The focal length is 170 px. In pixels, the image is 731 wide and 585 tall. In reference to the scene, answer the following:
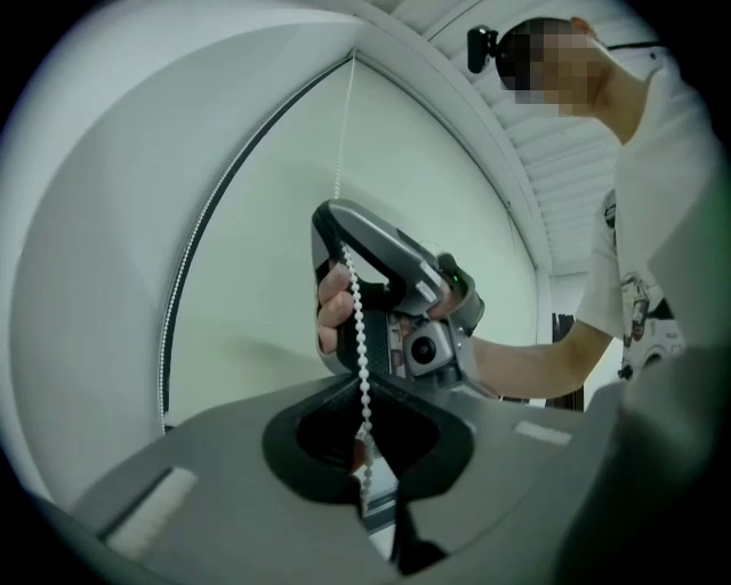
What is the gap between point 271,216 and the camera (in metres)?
0.23

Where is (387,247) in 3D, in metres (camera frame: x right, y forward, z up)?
(0.016, 0.114, 0.030)

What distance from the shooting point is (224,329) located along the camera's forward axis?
0.18 m

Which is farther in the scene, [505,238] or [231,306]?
[505,238]

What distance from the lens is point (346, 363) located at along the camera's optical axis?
4.31 inches

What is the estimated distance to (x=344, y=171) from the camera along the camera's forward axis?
12.59 inches

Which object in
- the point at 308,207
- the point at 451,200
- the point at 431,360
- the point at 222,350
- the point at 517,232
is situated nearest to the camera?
the point at 431,360

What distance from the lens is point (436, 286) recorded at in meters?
0.13

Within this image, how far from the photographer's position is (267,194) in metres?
0.23

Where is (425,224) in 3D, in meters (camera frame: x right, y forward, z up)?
(0.170, 0.441, 0.183)

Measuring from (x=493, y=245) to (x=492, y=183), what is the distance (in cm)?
71.9

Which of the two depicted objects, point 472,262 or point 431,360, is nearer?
point 431,360

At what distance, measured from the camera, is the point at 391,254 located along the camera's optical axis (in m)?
0.12

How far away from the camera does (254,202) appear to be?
0.726 ft

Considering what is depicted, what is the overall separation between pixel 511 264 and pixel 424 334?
1271mm

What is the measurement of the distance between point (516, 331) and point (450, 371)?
120.4 cm

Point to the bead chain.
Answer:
(358,307)

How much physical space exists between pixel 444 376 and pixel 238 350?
0.778 feet
